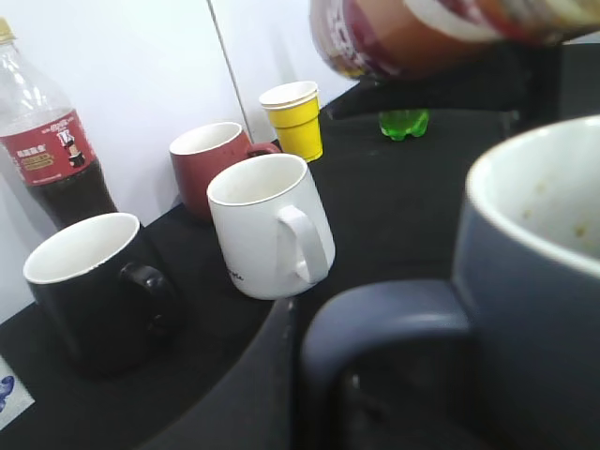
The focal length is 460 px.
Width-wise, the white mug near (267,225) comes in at 9 centimeters.
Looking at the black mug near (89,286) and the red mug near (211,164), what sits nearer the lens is the black mug.
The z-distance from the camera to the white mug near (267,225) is 33 centimeters.
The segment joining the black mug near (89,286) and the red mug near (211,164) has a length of 19 centimeters.
